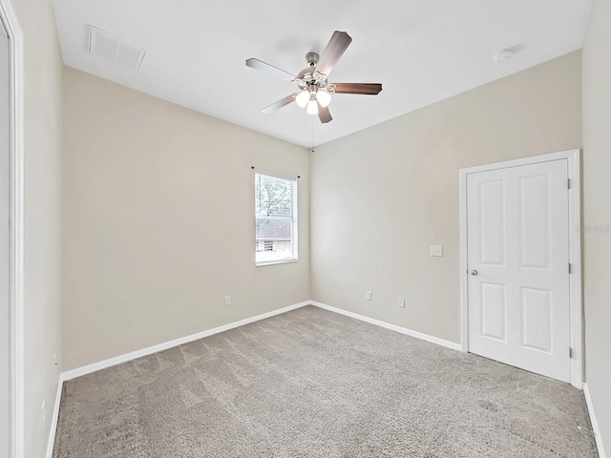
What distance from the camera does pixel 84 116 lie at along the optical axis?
8.11ft

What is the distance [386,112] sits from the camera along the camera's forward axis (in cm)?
330

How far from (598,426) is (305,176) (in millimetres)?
4131

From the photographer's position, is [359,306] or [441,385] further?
[359,306]

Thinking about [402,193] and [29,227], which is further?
[402,193]

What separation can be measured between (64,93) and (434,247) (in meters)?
4.08

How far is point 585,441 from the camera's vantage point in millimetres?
1664

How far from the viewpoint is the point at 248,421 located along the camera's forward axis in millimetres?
1861

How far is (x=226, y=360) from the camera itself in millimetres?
2711

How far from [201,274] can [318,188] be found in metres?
2.38

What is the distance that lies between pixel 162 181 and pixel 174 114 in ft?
2.70

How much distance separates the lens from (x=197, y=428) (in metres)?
1.79

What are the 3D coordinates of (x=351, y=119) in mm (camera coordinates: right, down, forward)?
(624, -1474, 3510)

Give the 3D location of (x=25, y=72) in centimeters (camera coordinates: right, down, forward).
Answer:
(-124, -69, 115)

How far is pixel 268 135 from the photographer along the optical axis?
4.05 m

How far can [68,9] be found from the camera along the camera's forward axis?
179 centimetres

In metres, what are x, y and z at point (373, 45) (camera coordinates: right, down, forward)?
(0.56, -1.49, 2.12)

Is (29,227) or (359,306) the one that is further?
(359,306)

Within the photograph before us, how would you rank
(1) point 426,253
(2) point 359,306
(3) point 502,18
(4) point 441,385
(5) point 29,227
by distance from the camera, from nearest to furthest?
(5) point 29,227
(3) point 502,18
(4) point 441,385
(1) point 426,253
(2) point 359,306

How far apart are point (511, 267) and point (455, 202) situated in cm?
84

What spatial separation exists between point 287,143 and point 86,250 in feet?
10.0

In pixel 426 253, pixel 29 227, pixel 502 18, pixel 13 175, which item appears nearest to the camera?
pixel 13 175

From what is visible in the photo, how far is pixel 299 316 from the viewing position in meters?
4.04
